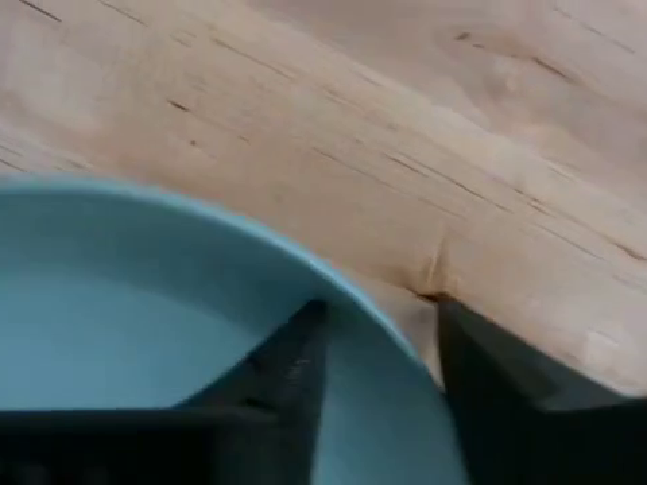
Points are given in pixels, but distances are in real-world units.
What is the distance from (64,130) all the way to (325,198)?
0.196ft

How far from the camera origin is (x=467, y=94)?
0.316 ft

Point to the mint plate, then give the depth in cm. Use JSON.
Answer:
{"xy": [103, 310], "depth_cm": 10.4}

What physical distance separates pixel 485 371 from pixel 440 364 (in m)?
0.023

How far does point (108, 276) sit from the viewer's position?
0.334ft

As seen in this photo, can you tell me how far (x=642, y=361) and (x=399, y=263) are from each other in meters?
0.072

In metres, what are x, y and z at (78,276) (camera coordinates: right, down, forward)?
(-0.056, 0.008, 0.102)

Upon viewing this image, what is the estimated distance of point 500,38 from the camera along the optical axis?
9.3 centimetres

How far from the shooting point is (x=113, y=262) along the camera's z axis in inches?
3.96

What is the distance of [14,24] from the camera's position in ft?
0.307

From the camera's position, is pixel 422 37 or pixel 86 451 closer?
pixel 86 451

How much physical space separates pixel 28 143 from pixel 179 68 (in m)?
0.038

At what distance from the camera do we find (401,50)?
9.4 centimetres

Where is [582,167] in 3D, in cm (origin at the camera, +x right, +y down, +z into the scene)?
(6.1, -1.7, 9.9)

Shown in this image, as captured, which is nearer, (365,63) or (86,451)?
(86,451)

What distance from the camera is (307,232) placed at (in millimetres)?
103

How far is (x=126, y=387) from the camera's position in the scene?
10.8 centimetres
